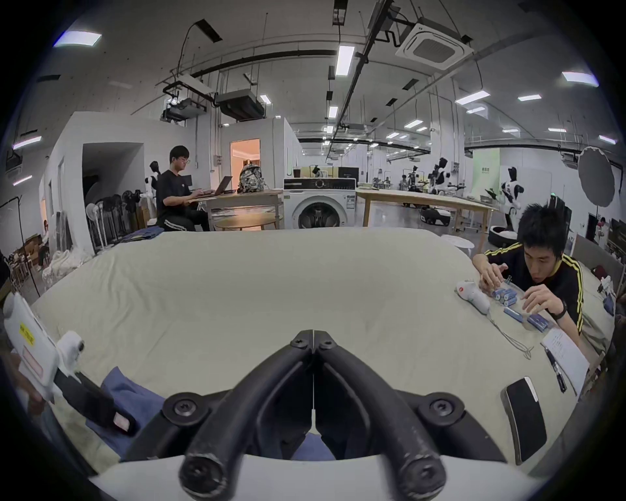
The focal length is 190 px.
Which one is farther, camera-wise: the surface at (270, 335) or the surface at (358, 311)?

the surface at (358, 311)

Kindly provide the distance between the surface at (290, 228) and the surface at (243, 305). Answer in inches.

47.1 in

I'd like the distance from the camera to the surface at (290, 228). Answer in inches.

61.4 in

